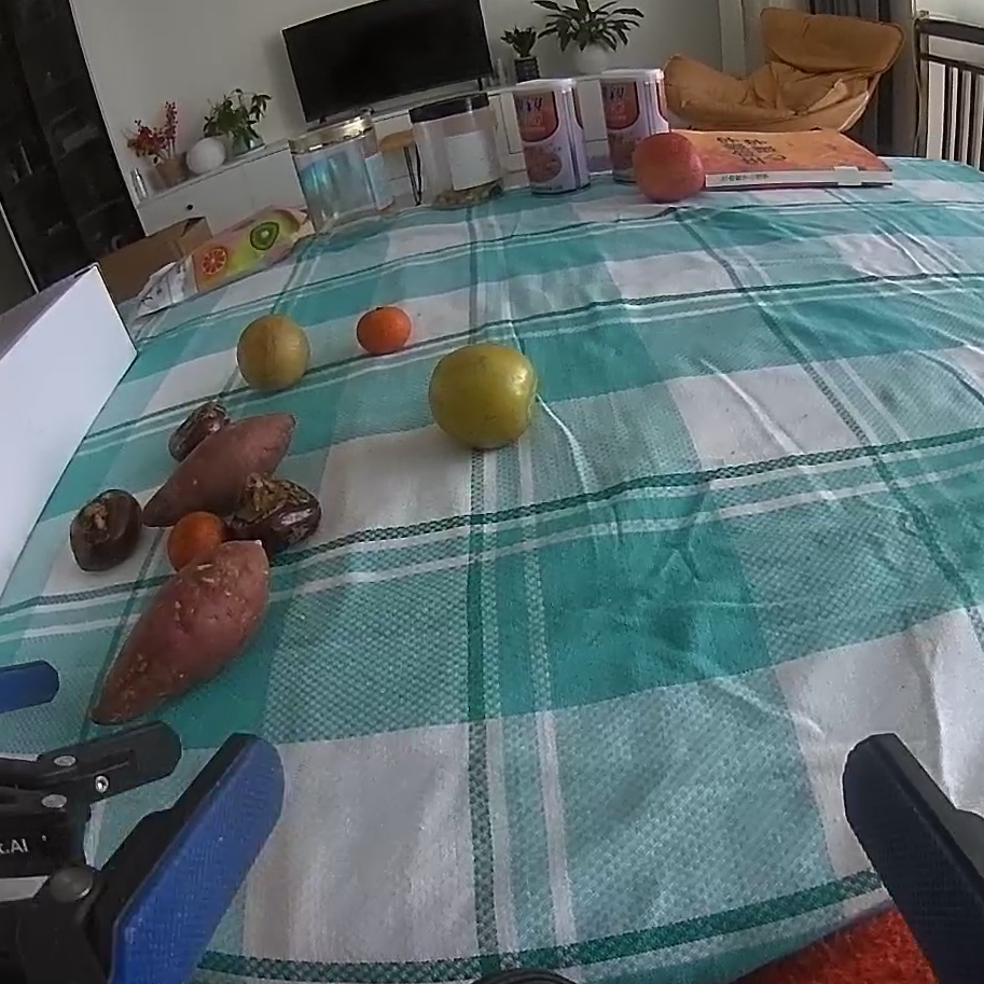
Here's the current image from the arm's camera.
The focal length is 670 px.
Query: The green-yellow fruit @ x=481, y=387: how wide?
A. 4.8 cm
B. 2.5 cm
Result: A
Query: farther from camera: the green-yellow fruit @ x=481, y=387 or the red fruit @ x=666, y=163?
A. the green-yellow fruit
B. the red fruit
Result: B
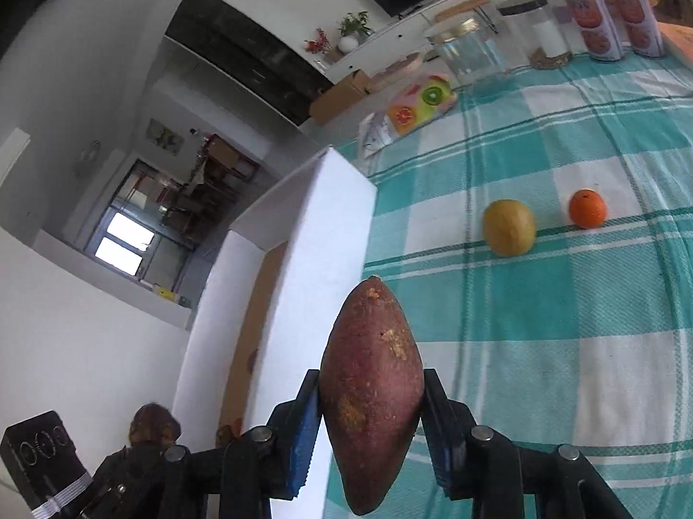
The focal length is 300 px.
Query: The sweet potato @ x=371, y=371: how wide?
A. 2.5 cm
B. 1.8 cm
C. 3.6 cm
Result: C
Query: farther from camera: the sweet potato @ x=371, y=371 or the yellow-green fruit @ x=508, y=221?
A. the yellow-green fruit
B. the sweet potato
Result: A
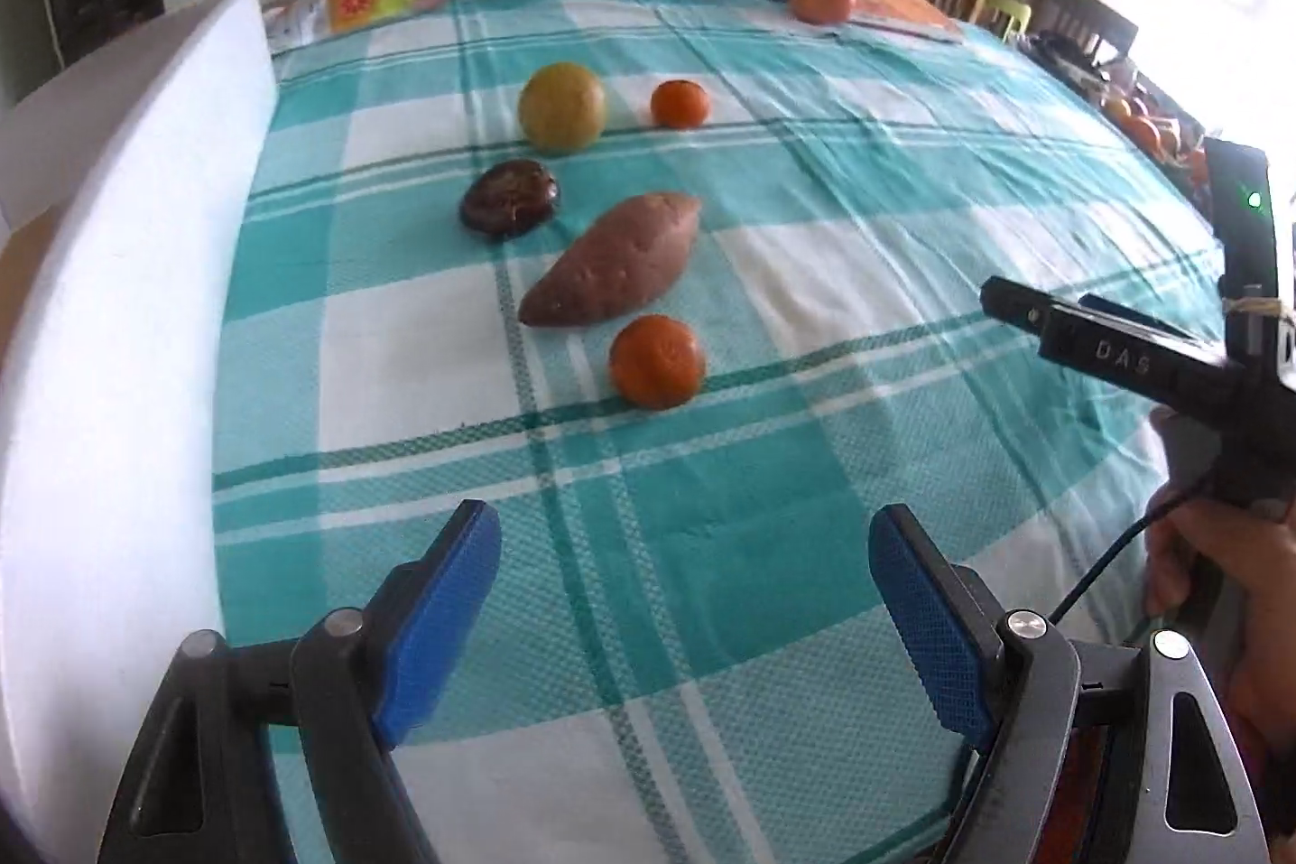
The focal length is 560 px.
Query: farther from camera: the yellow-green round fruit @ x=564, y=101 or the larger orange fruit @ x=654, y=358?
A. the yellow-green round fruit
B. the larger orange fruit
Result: A
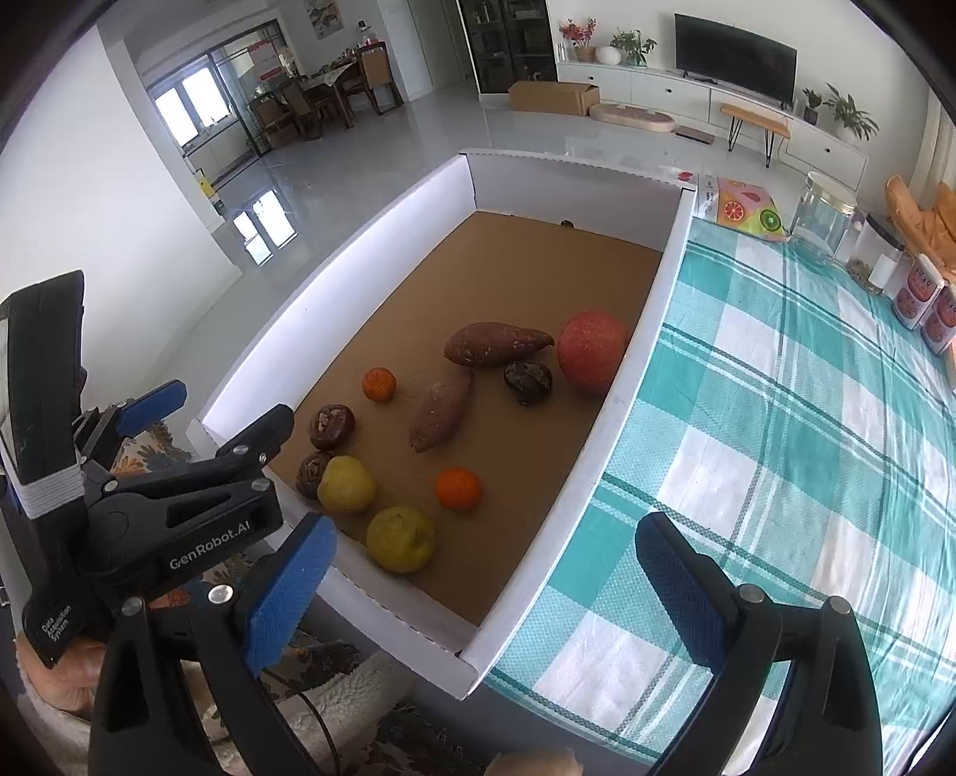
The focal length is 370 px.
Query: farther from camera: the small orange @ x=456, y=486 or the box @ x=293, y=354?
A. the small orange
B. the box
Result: B
